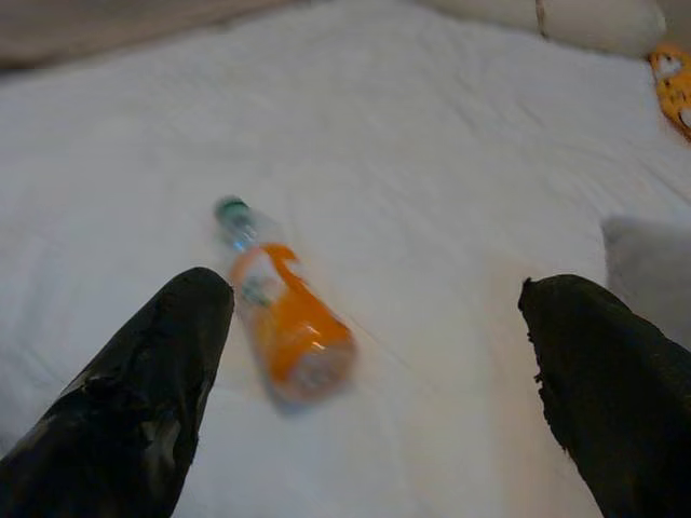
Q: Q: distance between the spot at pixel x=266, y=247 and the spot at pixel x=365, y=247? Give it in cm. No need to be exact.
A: Approx. 11 cm
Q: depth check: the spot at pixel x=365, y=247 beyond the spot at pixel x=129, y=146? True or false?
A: False
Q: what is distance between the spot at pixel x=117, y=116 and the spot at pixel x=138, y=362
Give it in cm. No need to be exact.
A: Approx. 50 cm
